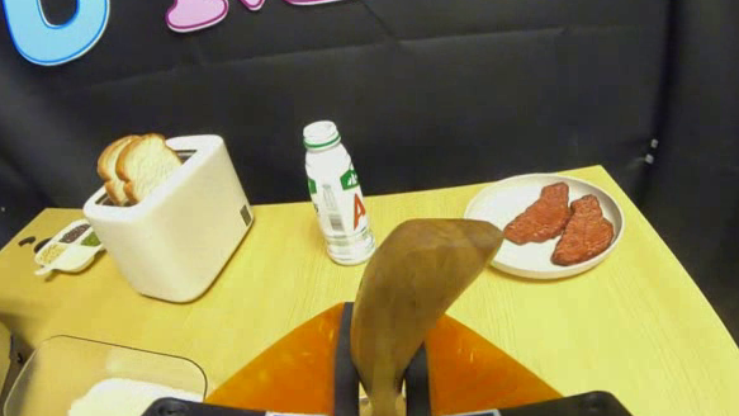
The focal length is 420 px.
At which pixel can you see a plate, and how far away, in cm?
[496, 204], 56.1 cm

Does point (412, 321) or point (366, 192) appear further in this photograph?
point (366, 192)

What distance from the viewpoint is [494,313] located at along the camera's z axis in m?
0.413

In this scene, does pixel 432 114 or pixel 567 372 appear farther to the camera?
pixel 432 114

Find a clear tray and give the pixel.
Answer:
(72, 388)

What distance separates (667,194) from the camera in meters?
0.739

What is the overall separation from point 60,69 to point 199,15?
1.109ft

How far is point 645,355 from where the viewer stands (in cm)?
30.3

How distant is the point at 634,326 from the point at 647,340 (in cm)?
2.5

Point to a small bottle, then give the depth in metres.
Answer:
[337,190], 0.468 metres

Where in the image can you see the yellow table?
[653, 345]

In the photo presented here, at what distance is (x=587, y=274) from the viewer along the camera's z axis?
0.420m

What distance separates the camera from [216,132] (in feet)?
2.313

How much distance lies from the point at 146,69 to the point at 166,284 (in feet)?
1.451

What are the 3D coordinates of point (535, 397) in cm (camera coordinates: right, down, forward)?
(4.0, 5.7, 8.7)

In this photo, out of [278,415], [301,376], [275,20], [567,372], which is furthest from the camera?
[275,20]

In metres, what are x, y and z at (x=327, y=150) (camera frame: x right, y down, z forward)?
(-0.047, -0.072, 0.448)

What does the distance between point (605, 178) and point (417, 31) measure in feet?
1.350

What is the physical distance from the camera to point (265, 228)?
64.0 centimetres

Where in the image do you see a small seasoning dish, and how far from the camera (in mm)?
[65,246], 594 mm

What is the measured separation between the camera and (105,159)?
431 millimetres

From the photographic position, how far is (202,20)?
580mm

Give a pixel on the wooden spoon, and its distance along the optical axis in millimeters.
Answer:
[413, 274], 93 millimeters
